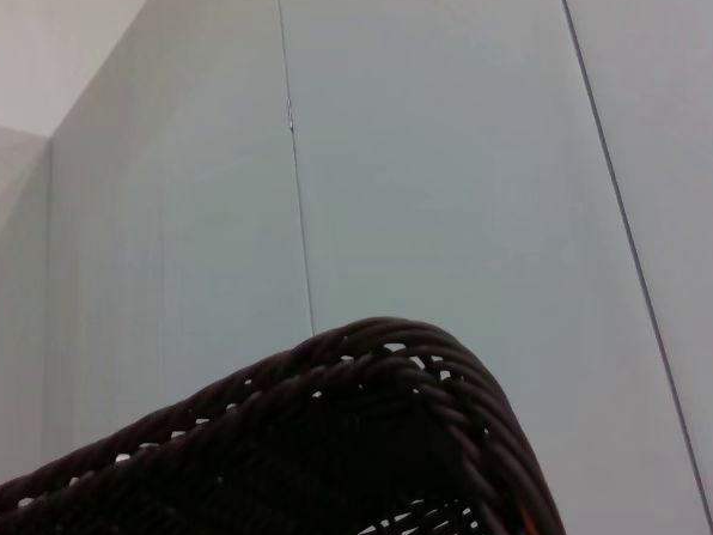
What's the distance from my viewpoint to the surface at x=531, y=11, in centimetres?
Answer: Relative to the camera, the surface at x=531, y=11 sits at a depth of 62.8 cm.
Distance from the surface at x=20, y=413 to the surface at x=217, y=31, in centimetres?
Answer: The vector from the surface at x=217, y=31 to the surface at x=20, y=413 has a length of 78.5 cm.
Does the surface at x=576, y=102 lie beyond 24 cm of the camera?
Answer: Yes.
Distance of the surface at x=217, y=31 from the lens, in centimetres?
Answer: From the viewpoint of this photo, the surface at x=217, y=31 is 110.2 cm away.
